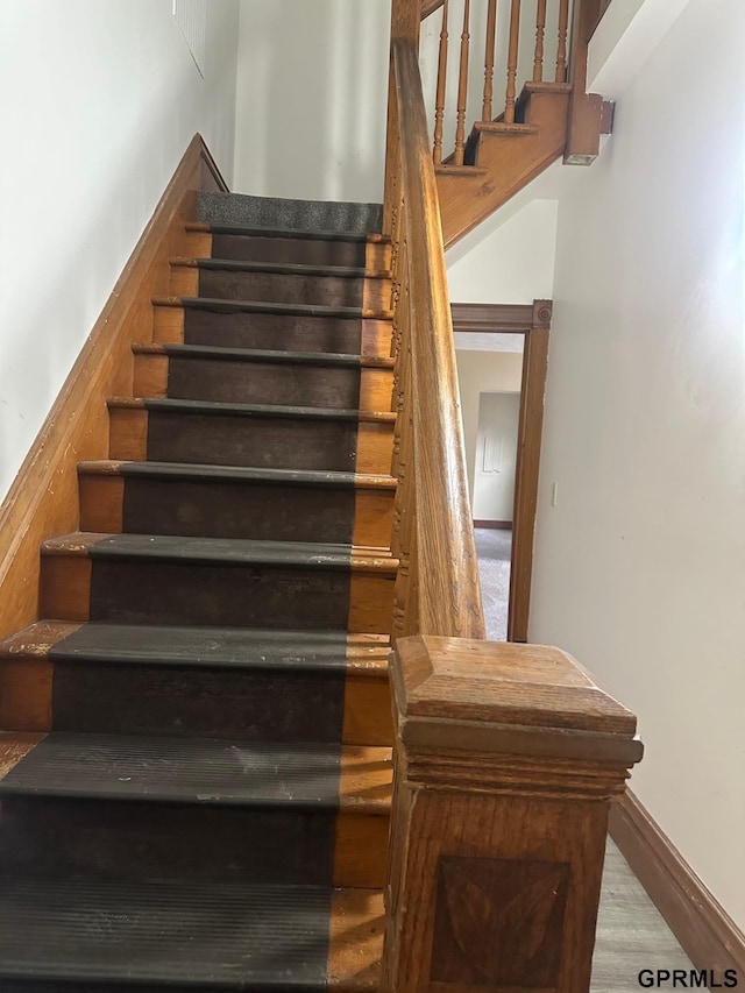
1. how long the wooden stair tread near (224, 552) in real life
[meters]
I'd guess 0.92 m.
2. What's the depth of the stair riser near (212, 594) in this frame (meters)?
Approximately 2.19 m.
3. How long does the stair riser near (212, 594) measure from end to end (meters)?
About 0.93 m.
